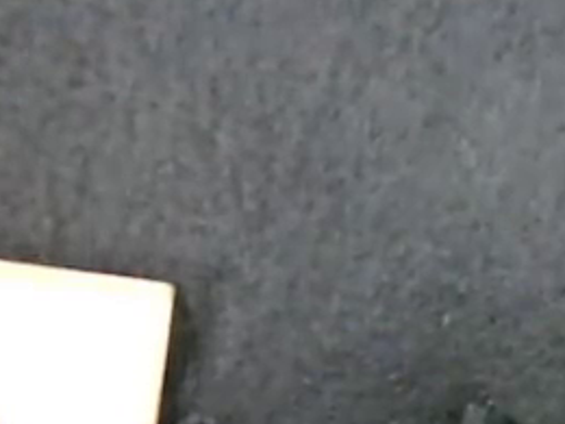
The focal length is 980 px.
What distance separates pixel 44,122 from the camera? 112 mm
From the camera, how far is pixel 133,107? 112 mm
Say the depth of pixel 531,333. 118 mm
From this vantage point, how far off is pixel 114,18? 110 mm
